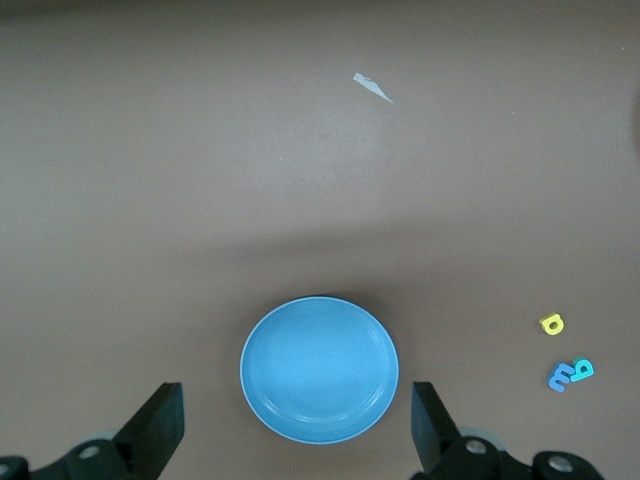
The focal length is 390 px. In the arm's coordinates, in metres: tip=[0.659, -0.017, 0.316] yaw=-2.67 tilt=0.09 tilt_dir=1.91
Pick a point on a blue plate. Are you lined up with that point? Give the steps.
Blue plate: pixel (318, 364)
Going straight down, the gripper lands at: (317, 247)
Error right in the picture: about -0.002 m
Error up in the picture: about -0.154 m
Picture right, in the arm's axes = (cos(yaw), sin(yaw)) = (cos(-2.67), sin(-2.67)) = (-0.891, -0.454)
Picture up, in the arm's axes = (-sin(yaw), cos(yaw)) = (0.454, -0.891)
Move = error right * picture right + error up * picture up = -0.002 * (-0.891, -0.454) + (-0.154) * (0.454, -0.891) = (-0.068, 0.138) m
New position = tip + move = (0.659, -0.017) + (-0.068, 0.138) = (0.591, 0.121) m
Distance to move = sqrt((-0.068)^2 + 0.138^2) = 0.154 m
Lined up (within 0.02 m)? 0.154 >= 0.02, so no
